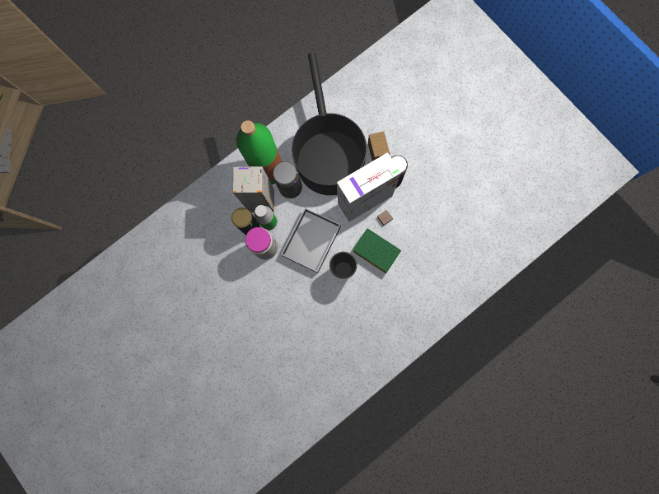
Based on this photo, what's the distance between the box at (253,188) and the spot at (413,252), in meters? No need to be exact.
Approximately 0.5 metres.

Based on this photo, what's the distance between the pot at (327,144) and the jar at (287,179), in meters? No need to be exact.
Approximately 0.2 metres.

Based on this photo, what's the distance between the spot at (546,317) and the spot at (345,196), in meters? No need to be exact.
Approximately 1.3 metres.

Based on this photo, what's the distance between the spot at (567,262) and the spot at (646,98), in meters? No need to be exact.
Approximately 1.0 metres.

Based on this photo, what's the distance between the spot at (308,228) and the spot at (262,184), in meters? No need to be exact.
Approximately 0.2 metres.

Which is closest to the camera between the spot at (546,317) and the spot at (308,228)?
The spot at (308,228).

